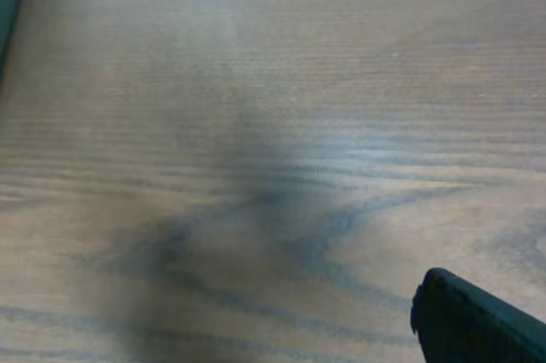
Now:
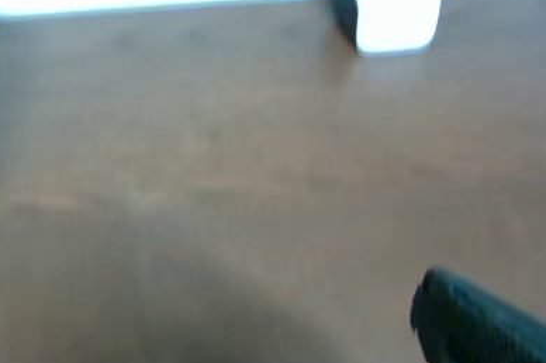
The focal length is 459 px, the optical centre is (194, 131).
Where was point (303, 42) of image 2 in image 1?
out of view
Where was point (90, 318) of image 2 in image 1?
[186, 72]
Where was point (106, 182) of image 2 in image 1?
out of view
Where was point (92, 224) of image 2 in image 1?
[181, 0]
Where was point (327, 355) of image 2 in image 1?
[384, 104]
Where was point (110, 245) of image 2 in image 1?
[198, 17]
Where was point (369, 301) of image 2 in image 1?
[429, 66]
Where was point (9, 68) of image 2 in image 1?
out of view
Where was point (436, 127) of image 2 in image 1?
out of view
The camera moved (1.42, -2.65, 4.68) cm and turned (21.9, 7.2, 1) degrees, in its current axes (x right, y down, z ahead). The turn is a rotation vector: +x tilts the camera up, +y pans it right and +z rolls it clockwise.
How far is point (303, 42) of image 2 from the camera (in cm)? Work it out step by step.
Match in image 1: out of view, so can't triangulate
Depth by eye ≈ 51.9 cm
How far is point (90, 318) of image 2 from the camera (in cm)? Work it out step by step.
Match in image 1: (186, 72)
Lens distortion: small
Corrected for the turn = (186, 72) rotated by (-21.9, -7.2, -1) degrees = (127, 252)
Parallax in y = 252 − 318 = -66 px
Pixels from centre = 252 − 131 = 121 px
Depth = (focal length × move down − pixels from centre × move ahead) / parallax = (459 × (-2.65) − 121 × 4.68) / (-66) = (-1216.35 − 566.28) / (-66) = -1782.63 / (-66) = 27.0 cm
